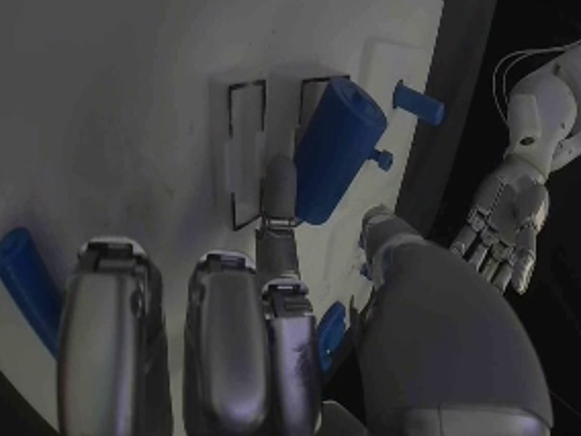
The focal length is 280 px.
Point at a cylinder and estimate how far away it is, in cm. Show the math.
Pixel: (346, 123)
Opposite edges: (303, 138), (360, 167)
Size in the image = √((360 - 303)² + (167 - 138)²) = 64 px
Real size ≈ 3.0 cm
Distance = focal length × real size / size in the image = 280 × 3.0 / 64 = 13.1 cm
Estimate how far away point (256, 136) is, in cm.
12.1
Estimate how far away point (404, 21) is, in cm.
18.2
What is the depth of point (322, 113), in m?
0.125
